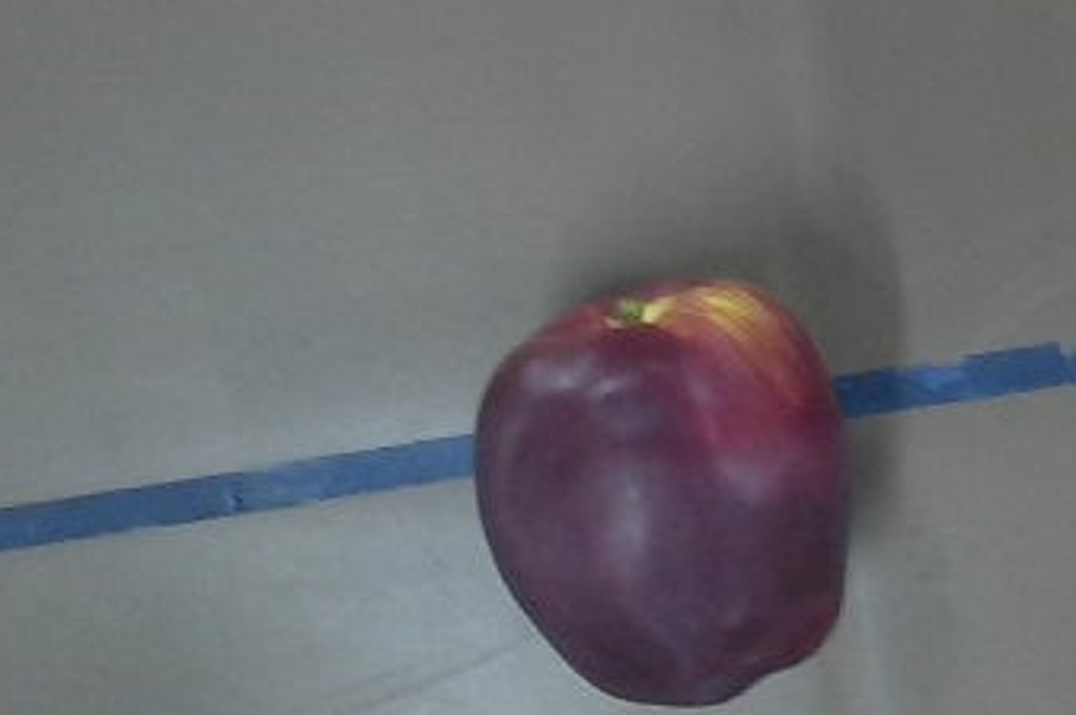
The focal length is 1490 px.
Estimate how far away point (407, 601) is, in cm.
35.0
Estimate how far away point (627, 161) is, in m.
0.326
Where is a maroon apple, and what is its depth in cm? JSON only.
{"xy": [665, 486], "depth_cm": 27.5}
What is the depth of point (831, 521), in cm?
28.7
